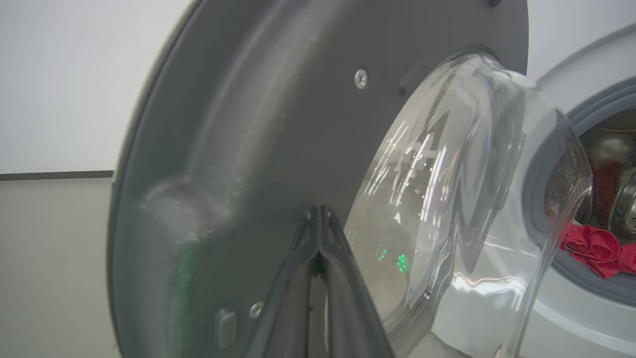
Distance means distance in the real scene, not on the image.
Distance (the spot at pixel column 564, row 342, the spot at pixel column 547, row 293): 0.091 m
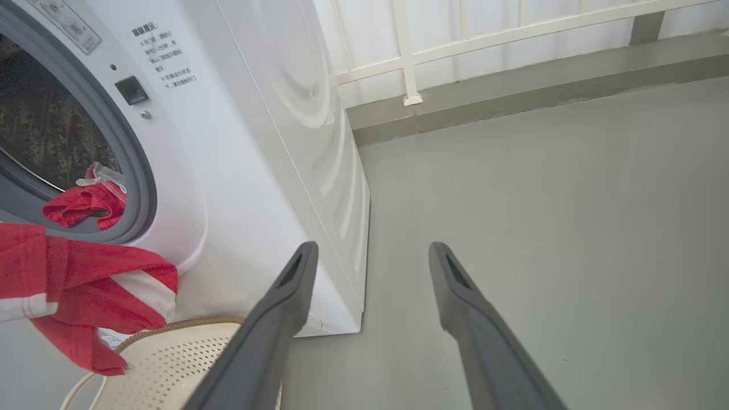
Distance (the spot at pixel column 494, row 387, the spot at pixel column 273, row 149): 0.287 m
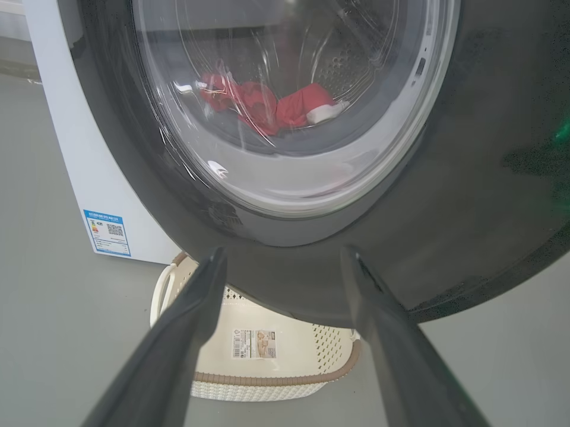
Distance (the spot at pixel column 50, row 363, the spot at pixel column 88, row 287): 0.148 m
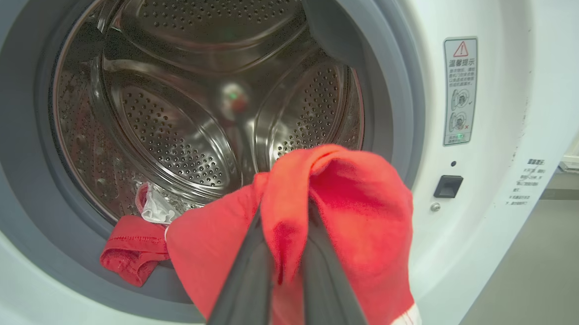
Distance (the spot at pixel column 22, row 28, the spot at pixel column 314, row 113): 0.435 m
